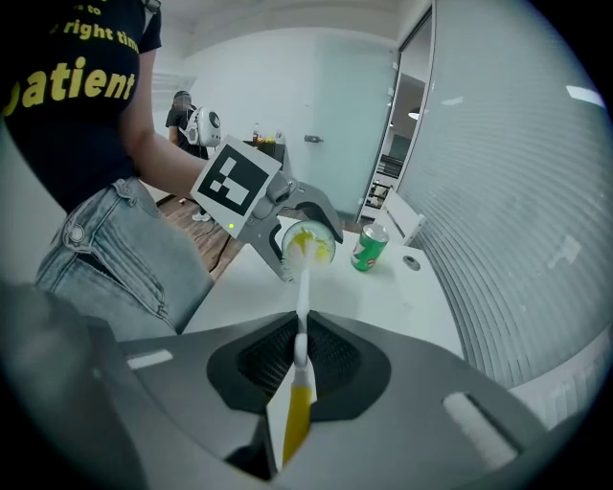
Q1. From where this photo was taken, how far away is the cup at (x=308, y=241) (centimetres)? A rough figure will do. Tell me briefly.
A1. Measured from the camera, the cup at (x=308, y=241) is 18 centimetres away.

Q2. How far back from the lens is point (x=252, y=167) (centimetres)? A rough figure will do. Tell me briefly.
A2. Measured from the camera, point (x=252, y=167) is 13 centimetres away.

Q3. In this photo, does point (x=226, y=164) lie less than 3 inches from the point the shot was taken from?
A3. no

